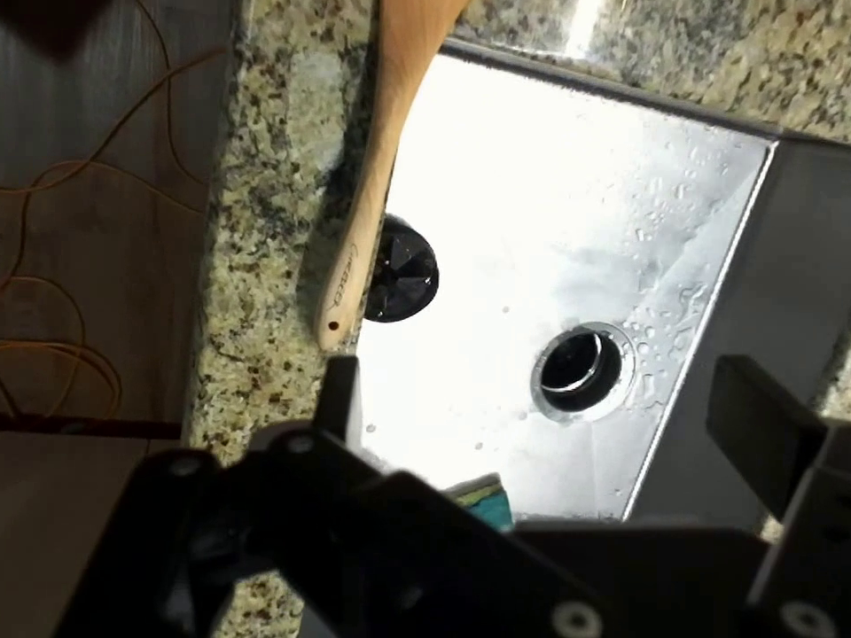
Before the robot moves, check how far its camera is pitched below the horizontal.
63 degrees

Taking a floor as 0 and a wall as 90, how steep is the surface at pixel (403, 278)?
7 degrees

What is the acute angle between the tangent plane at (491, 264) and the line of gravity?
90 degrees

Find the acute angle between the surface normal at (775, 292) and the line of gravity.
90 degrees

